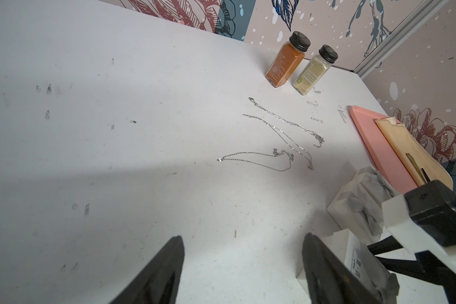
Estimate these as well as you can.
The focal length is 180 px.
lateral correction for the jewelry box at pixel 348,254 (centimeters; use signs: + is right)	12.0
the jewelry box at pixel 348,254 vertical misalignment, end effector frame (centimeters; count up as positive)	-10.6
depth reading for the jewelry box at pixel 348,254 (centimeters)	19.9
